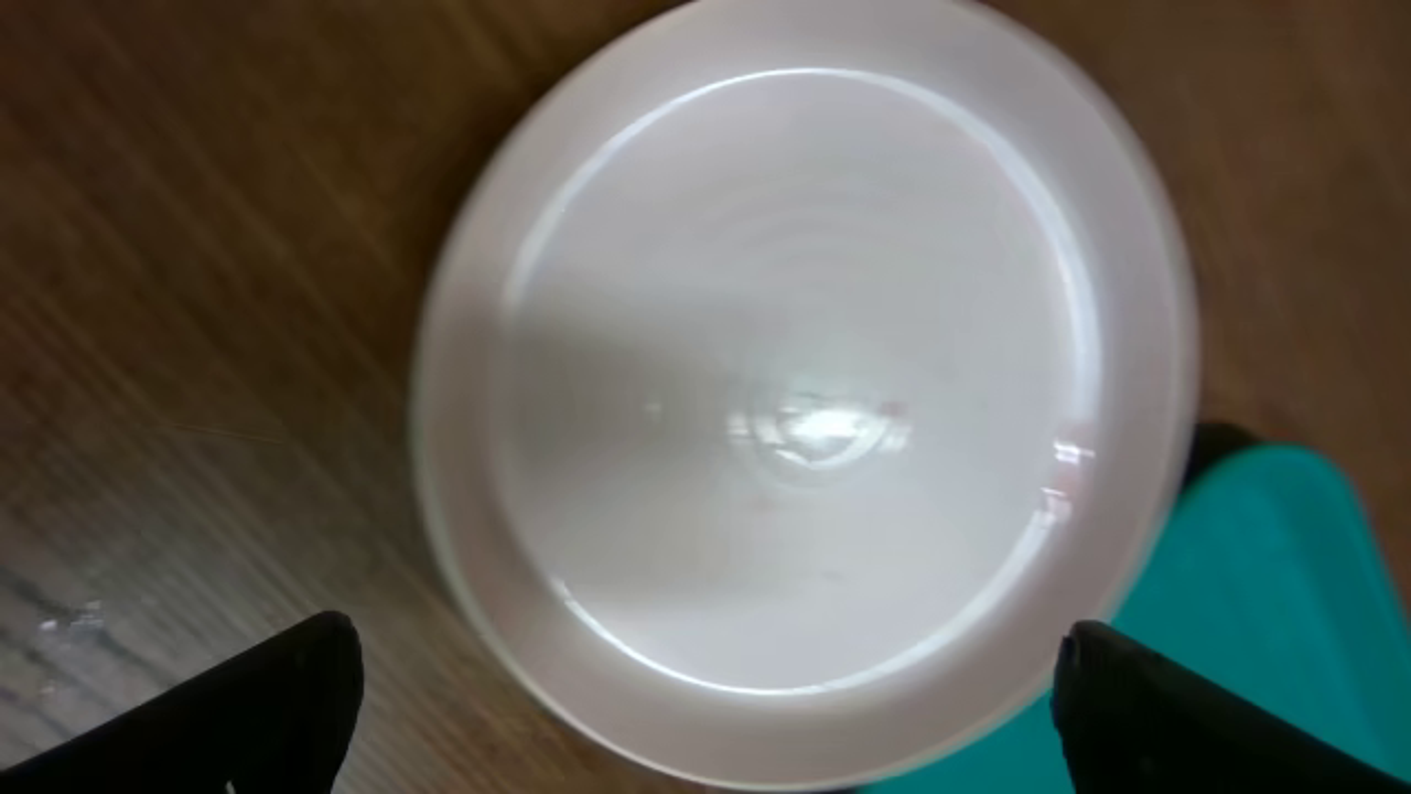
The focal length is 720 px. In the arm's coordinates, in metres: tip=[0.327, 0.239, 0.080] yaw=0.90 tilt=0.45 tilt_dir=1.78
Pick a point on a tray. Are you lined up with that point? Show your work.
Tray: at (1266, 596)
Where the gripper would land: (606, 502)
Gap right in the image ≈ 0.238 m
Gap up in the image ≈ -0.052 m
Image right, in the arm's axes = (cos(yaw), sin(yaw)) = (cos(0.90), sin(0.90)) = (0.622, 0.783)
Image up, in the arm's axes = (-sin(yaw), cos(yaw)) = (-0.783, 0.622)
Move = gap right * image right + gap up * image up = 0.238 * (0.622, 0.783) + (-0.052) * (-0.783, 0.622) = (0.189, 0.154) m
New position = tip + move = (0.327, 0.239) + (0.189, 0.154) = (0.516, 0.393) m
Length of the move = sqrt(0.189^2 + 0.154^2) = 0.244 m
Lined up (within 0.02 m)? 0.244 >= 0.02, so no
